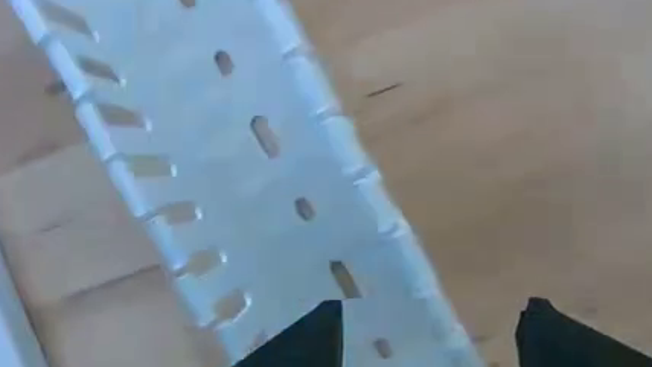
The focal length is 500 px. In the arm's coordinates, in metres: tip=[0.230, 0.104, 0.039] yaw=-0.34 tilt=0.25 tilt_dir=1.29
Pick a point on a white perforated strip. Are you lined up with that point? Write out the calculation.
White perforated strip: at (169, 35)
Spot straight below the gripper: (416, 281)
Offset right in the picture ~ -0.076 m
Offset up in the picture ~ 0.077 m
Picture right, in the arm's axes = (cos(yaw), sin(yaw)) = (cos(-0.34), sin(-0.34)) = (0.943, -0.333)
Picture up, in the arm's axes = (-sin(yaw), cos(yaw)) = (0.333, 0.943)
Move = offset right * picture right + offset up * picture up = -0.076 * (0.943, -0.333) + 0.077 * (0.333, 0.943) = (-0.046, 0.098) m
Target = tip + move = (0.230, 0.104) + (-0.046, 0.098) = (0.184, 0.202) m
Distance to move = sqrt((-0.046)**2 + 0.098**2) = 0.108 m
Lined up (within 0.02 m)? 0.108 >= 0.02, so no
